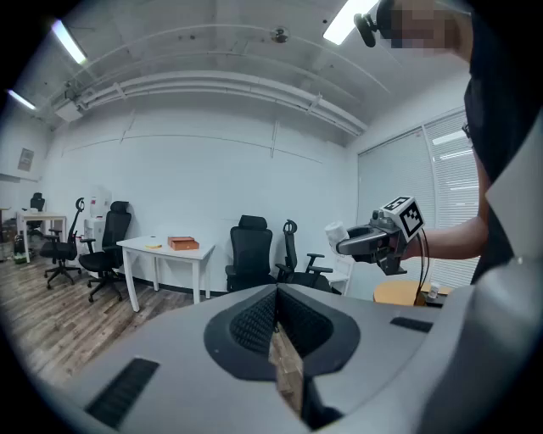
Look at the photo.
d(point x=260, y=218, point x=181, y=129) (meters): 1.70
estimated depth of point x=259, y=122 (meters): 1.65
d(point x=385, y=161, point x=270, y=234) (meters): 1.83
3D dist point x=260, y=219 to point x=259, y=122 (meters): 1.46
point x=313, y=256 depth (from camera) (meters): 1.65
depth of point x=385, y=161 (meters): 1.29
